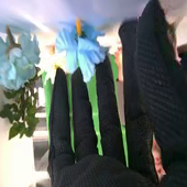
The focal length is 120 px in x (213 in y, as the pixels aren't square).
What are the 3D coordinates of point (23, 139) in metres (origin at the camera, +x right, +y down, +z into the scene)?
(-1.757, 0.654, 3.249)

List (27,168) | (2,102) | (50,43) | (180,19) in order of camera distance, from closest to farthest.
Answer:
1. (180,19)
2. (50,43)
3. (2,102)
4. (27,168)

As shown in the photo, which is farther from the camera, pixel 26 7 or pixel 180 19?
pixel 180 19

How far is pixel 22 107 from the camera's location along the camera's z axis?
2.67m

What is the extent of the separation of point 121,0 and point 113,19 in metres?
0.03

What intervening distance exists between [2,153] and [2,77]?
297.2 cm

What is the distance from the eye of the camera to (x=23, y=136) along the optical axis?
3248 mm

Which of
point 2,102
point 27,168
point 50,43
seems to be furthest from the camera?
point 27,168

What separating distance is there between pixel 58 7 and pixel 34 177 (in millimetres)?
4377

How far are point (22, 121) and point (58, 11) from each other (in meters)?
3.07

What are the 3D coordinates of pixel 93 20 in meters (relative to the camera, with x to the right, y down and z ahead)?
(0.000, -0.038, 0.117)

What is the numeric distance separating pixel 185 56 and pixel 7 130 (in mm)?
3023

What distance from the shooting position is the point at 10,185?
2.69 metres

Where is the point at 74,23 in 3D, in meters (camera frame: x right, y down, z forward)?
(-0.018, -0.037, 0.122)

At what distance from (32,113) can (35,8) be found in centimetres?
306.3

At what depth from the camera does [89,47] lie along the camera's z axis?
0.12 m

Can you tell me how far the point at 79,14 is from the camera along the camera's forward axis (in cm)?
10.5

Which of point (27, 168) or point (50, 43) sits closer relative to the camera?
point (50, 43)

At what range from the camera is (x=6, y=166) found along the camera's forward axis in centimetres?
257.4

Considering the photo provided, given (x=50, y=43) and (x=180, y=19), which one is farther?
(x=50, y=43)

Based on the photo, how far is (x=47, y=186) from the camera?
12.857 feet

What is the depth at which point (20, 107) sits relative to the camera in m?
2.64

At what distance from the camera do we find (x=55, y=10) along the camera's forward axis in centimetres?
9.8
